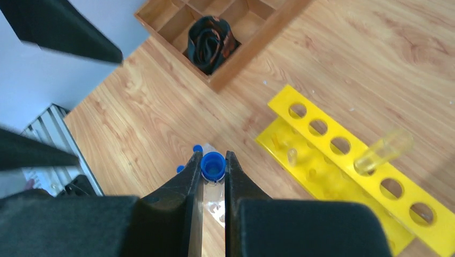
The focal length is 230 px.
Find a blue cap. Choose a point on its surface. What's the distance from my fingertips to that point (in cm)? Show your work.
Where the fingertips would meet: at (216, 157), depth: about 14.9 cm
Blue cap: at (213, 160), depth: about 11.6 cm
Ahead = object depth - fingertip depth = 11.6 - 14.9 = -3.3 cm
Right of the fingertips: about 0.0 cm
Down from the fingertips: about -0.3 cm
Total distance = sqrt(ahead^2 + right^2 + down^2) = sqrt((-3.3)^2 + 0.0^2 + (-0.3)^2) = 3.3 cm
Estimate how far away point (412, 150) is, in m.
0.316
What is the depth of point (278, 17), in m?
0.399
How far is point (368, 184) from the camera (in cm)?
23.9
